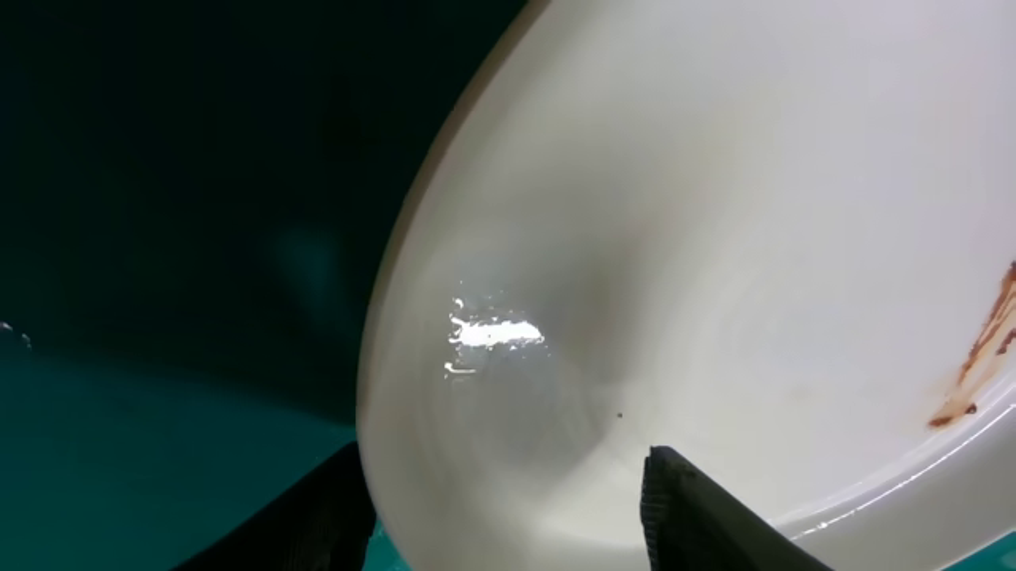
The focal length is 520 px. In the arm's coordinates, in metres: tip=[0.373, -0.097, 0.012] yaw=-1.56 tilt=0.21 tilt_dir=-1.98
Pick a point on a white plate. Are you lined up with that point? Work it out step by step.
White plate: pixel (704, 248)
Going straight down, the gripper lands at: (492, 411)
Gap right in the image ≈ 0.040 m
Gap up in the image ≈ 0.035 m
Image right, in the arm's axes = (cos(yaw), sin(yaw)) = (cos(-1.56), sin(-1.56)) = (0.011, -1.000)
Image up, in the arm's axes = (-sin(yaw), cos(yaw)) = (1.000, 0.011)
Move = gap right * image right + gap up * image up = 0.040 * (0.011, -1.000) + 0.035 * (1.000, 0.011) = (0.035, -0.040) m
Goal = tip + move = (0.373, -0.097) + (0.035, -0.040) = (0.408, -0.137) m
Distance to move = sqrt(0.035^2 + (-0.040)^2) = 0.053 m
Lined up (within 0.02 m)? 0.053 >= 0.02, so no
